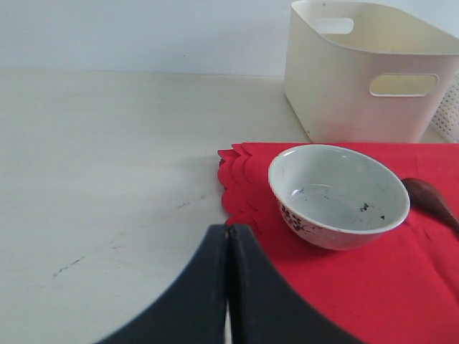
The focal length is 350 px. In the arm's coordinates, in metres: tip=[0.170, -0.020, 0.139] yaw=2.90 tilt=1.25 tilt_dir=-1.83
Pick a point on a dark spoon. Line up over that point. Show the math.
Dark spoon: pixel (426, 197)
Going straight down, the gripper lands: below the image
Error right in the image ≈ 0.204 m
Error up in the image ≈ 0.179 m
Image right, in the arm's axes = (cos(yaw), sin(yaw)) = (cos(2.90), sin(2.90)) = (-0.971, 0.239)
Image up, in the arm's axes = (-sin(yaw), cos(yaw)) = (-0.239, -0.971)
Move = error right * image right + error up * image up = 0.204 * (-0.971, 0.239) + 0.179 * (-0.239, -0.971) = (-0.241, -0.125) m
Goal = tip + move = (0.170, -0.020) + (-0.241, -0.125) = (-0.071, -0.145) m
Length of the move = sqrt((-0.241)^2 + (-0.125)^2) = 0.271 m
Already lined up (within 0.02 m)? 0.271 >= 0.02, so no
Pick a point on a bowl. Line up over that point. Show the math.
Bowl: pixel (340, 198)
Going straight down, the gripper lands: below the image
Error right in the image ≈ 0.117 m
Error up in the image ≈ 0.175 m
Image right, in the arm's axes = (cos(yaw), sin(yaw)) = (cos(2.90), sin(2.90)) = (-0.971, 0.239)
Image up, in the arm's axes = (-sin(yaw), cos(yaw)) = (-0.239, -0.971)
Move = error right * image right + error up * image up = 0.117 * (-0.971, 0.239) + 0.175 * (-0.239, -0.971) = (-0.155, -0.142) m
Goal = tip + move = (0.170, -0.020) + (-0.155, -0.142) = (0.015, -0.162) m
Length of the move = sqrt((-0.155)^2 + (-0.142)^2) = 0.210 m
Already lined up (within 0.02 m)? 0.210 >= 0.02, so no
